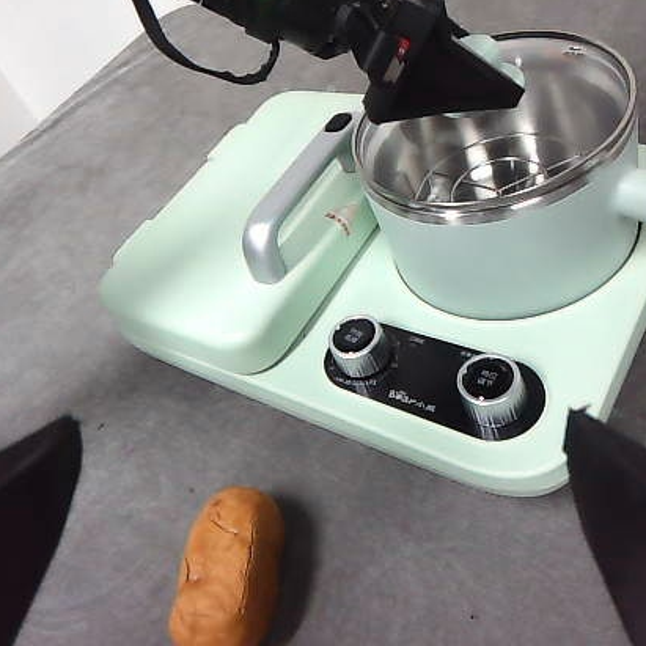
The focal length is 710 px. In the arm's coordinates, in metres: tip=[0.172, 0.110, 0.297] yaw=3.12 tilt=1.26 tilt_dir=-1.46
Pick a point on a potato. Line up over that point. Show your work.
Potato: pixel (227, 579)
Spot straight below the gripper: below the image
Error right in the image ≈ -0.141 m
Error up in the image ≈ 0.102 m
Image right, in the arm's axes = (cos(yaw), sin(yaw)) = (cos(3.12), sin(3.12)) = (-1.000, 0.022)
Image up, in the arm's axes = (-sin(yaw), cos(yaw)) = (-0.022, -1.000)
Move = error right · image right + error up · image up = -0.141 · (-1.000, 0.022) + 0.102 · (-0.022, -1.000) = (0.139, -0.105) m
New position = tip + move = (0.172, 0.110) + (0.139, -0.105) = (0.311, 0.005) m
Length of the move = √(0.139² + (-0.105)²) = 0.174 m
Lined up before the move (within 0.02 m)? 0.174 ≥ 0.02, so no
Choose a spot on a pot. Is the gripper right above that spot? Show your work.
Pot: pixel (510, 209)
Spot straight below the gripper: below the image
Error right in the image ≈ 0.048 m
Error up in the image ≈ 0.211 m
Image right, in the arm's axes = (cos(yaw), sin(yaw)) = (cos(3.12), sin(3.12)) = (-1.000, 0.022)
Image up, in the arm's axes = (-sin(yaw), cos(yaw)) = (-0.022, -1.000)
Move = error right · image right + error up · image up = 0.048 · (-1.000, 0.022) + 0.211 · (-0.022, -1.000) = (-0.053, -0.210) m
New position = tip + move = (0.172, 0.110) + (-0.053, -0.210) = (0.119, -0.100) m
Length of the move = √((-0.053)² + (-0.210)²) = 0.217 m
Lined up (within 0.02 m)? 0.217 ≥ 0.02, so no
